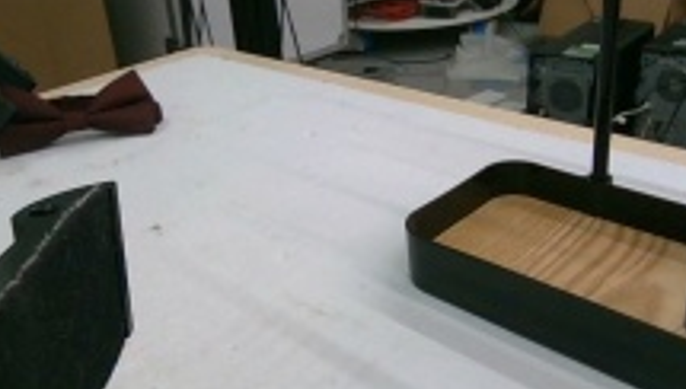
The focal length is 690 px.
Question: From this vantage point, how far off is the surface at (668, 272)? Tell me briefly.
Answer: The surface at (668, 272) lies at roughly 30.9 cm from the camera.

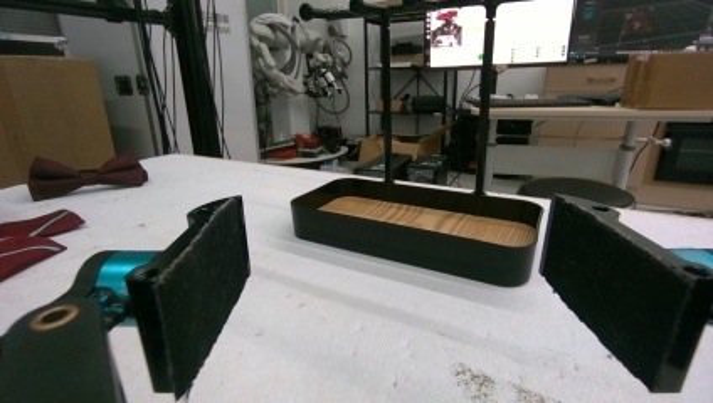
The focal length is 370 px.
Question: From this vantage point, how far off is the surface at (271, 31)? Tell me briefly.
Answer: The surface at (271, 31) lies at roughly 282.7 cm from the camera.

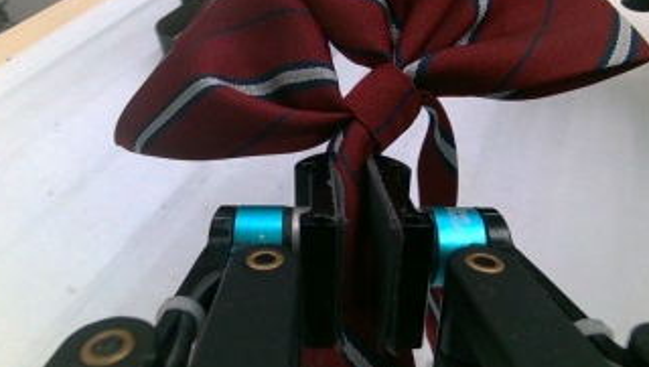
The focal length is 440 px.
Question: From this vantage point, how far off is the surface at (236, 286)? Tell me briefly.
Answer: The surface at (236, 286) lies at roughly 6.4 cm from the camera.

